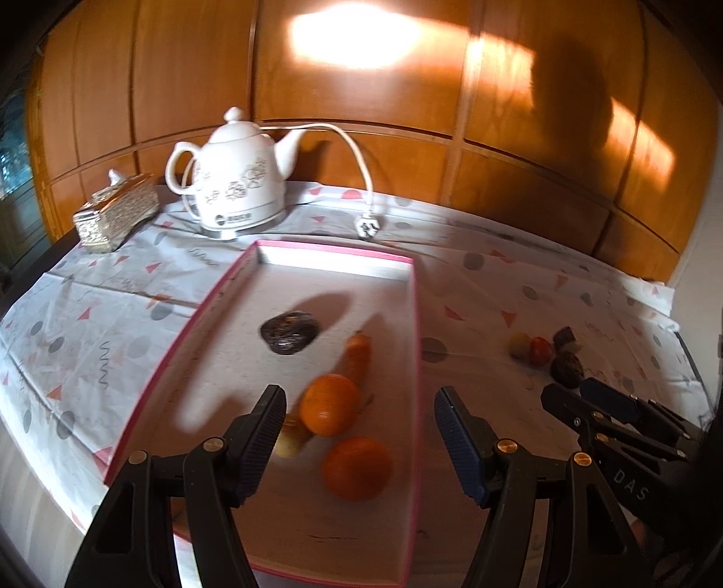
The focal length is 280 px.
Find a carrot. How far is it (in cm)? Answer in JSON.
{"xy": [359, 357], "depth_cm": 21.2}
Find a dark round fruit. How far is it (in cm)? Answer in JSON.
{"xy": [290, 332], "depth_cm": 20.5}
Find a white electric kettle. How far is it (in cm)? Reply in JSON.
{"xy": [235, 180], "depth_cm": 32.4}
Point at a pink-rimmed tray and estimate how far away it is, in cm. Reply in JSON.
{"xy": [411, 316], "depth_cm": 24.3}
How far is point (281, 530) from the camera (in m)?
0.12
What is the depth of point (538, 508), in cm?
13.6
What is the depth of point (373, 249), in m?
0.34
